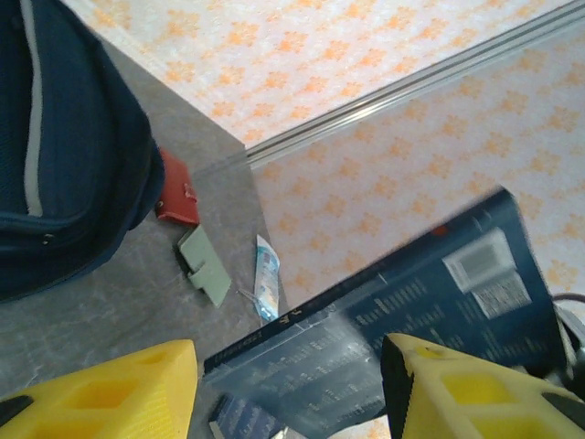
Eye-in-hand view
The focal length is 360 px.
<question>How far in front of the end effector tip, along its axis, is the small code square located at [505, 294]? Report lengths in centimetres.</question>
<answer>8.0</answer>
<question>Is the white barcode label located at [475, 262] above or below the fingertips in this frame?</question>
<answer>Above.</answer>
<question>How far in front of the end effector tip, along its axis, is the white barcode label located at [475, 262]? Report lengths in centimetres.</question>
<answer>7.4</answer>
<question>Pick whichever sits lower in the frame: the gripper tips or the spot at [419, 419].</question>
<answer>The spot at [419, 419].</answer>
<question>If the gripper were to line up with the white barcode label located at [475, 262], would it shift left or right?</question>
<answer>right</answer>
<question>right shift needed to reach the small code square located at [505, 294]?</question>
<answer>Yes.</answer>
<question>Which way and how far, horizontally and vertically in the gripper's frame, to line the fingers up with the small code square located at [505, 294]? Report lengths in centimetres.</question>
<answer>10.8 right, then 4.2 down</answer>
